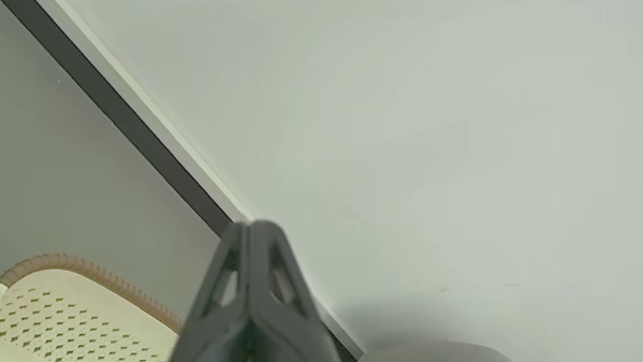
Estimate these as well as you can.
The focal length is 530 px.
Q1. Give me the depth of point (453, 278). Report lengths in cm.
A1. About 81.4 cm.

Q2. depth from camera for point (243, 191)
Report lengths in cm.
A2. About 73.9 cm.

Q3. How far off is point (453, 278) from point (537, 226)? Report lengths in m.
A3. About 0.142 m.

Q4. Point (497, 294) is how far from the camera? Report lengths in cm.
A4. About 82.7 cm.

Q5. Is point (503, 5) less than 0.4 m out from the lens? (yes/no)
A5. No.

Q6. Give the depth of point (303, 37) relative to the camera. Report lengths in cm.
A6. About 60.8 cm.

